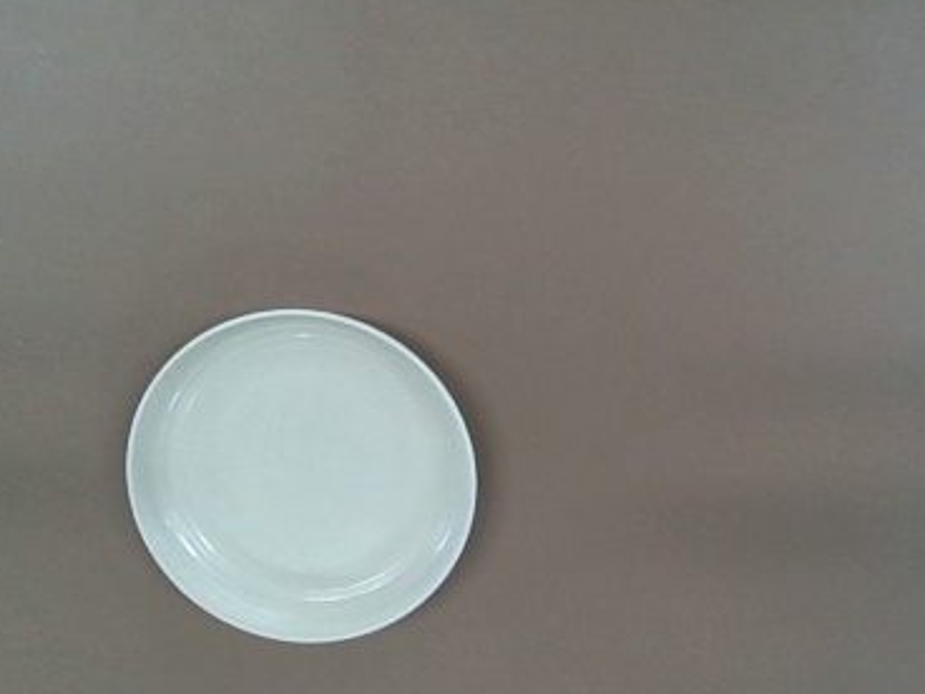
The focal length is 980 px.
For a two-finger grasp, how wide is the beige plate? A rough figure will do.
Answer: 20 centimetres.
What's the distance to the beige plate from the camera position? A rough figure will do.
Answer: 57 centimetres.
